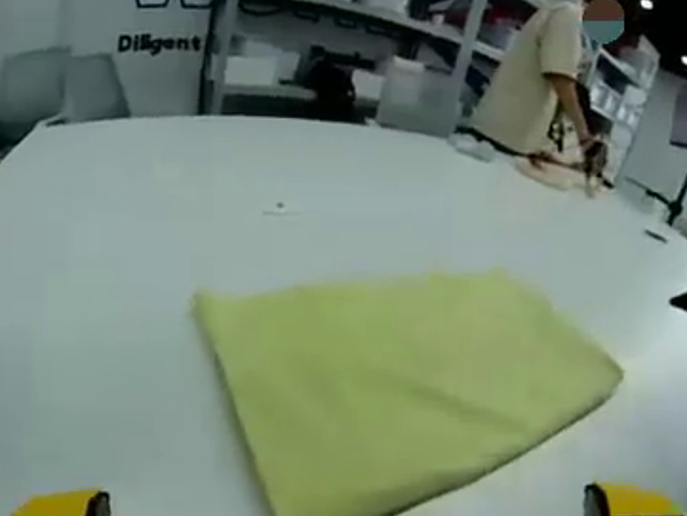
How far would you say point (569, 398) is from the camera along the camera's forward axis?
0.306 meters

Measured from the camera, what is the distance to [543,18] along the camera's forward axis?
1.229 meters

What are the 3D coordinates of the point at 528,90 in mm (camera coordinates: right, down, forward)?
(695, -663, 1343)

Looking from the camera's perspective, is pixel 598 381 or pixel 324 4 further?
pixel 324 4

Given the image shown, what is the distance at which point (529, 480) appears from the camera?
0.742 feet

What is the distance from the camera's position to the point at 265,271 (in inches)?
15.17

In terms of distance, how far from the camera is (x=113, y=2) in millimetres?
1765

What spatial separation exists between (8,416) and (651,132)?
5.624 meters

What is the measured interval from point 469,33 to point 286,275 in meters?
2.542

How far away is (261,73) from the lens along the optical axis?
6.431ft

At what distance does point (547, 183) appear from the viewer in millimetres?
1133

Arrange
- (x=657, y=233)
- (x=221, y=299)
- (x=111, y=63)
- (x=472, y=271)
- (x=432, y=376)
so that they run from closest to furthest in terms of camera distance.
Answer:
(x=432, y=376), (x=221, y=299), (x=472, y=271), (x=657, y=233), (x=111, y=63)

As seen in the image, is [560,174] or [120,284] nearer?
[120,284]

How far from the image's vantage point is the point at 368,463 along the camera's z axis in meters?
0.222

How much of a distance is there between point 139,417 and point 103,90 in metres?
1.971

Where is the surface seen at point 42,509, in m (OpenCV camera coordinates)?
(-0.079, 0.061, 0.067)

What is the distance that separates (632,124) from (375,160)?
15.552ft
